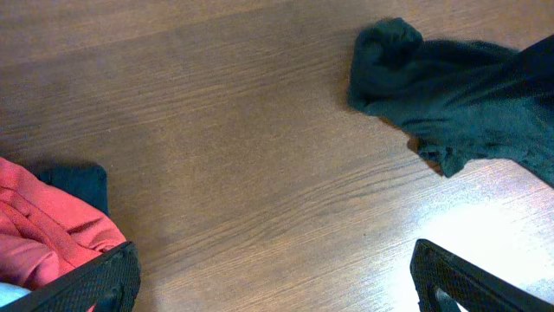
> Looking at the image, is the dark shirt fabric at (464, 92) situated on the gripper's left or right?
right
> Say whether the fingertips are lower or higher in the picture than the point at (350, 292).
higher
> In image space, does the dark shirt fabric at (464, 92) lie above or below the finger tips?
above
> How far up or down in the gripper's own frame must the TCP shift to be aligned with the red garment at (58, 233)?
down 9.3 cm
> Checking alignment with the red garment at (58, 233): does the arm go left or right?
left
